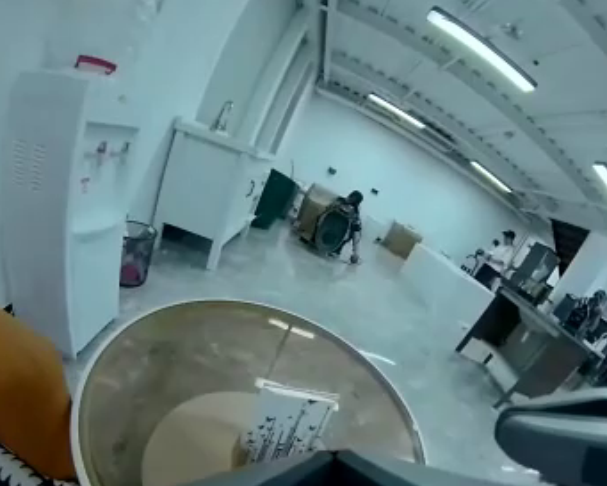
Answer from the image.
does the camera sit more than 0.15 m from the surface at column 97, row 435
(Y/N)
Y
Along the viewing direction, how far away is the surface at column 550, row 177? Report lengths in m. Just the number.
3.59
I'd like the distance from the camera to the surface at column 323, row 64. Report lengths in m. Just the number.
5.03
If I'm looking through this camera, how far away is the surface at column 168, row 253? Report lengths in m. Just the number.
1.66
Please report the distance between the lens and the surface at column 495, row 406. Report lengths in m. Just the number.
1.37
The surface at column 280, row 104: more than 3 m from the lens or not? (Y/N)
Y
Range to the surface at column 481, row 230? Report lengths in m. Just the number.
5.02
